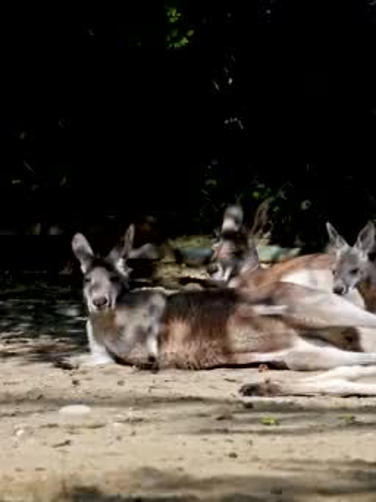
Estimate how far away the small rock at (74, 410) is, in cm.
1187.9
